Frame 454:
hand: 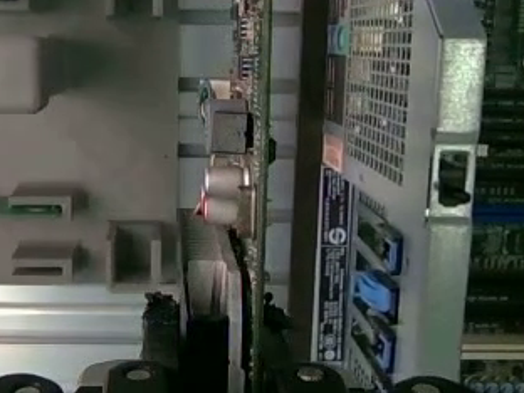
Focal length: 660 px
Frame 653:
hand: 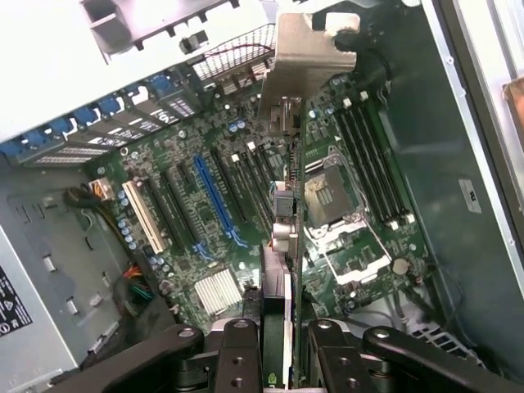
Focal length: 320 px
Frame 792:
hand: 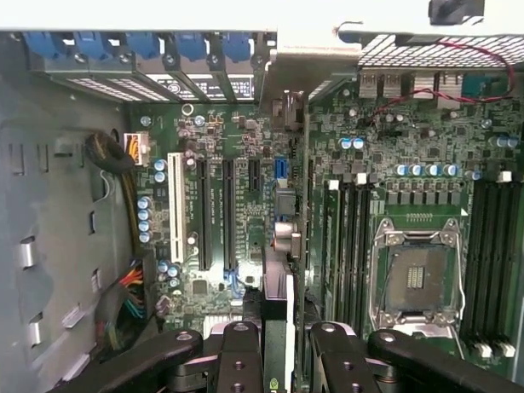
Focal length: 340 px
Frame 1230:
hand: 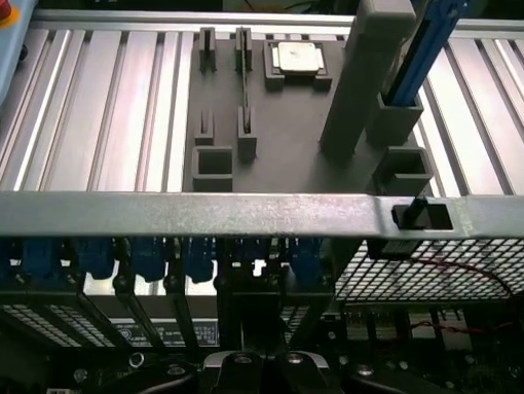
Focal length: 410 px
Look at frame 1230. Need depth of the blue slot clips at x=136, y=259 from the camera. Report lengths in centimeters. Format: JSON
{"value_cm": 15.1}
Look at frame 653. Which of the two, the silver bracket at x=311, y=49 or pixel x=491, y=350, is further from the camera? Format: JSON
{"value": "pixel x=491, y=350"}
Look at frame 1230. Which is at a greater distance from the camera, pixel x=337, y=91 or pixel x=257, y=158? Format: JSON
{"value": "pixel x=257, y=158"}
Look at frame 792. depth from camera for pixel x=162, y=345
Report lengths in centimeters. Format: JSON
{"value_cm": 9.5}
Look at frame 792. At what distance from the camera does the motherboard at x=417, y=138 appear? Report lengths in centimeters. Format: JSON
{"value_cm": 26.7}
